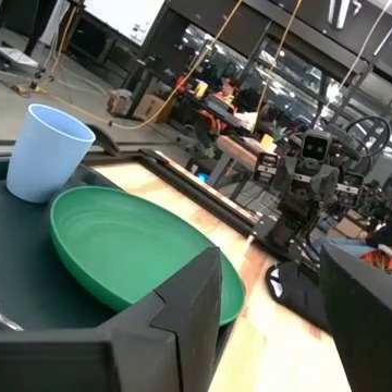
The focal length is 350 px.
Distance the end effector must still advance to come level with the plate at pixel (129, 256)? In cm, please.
~28.4 cm.
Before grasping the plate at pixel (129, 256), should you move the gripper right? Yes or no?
No.
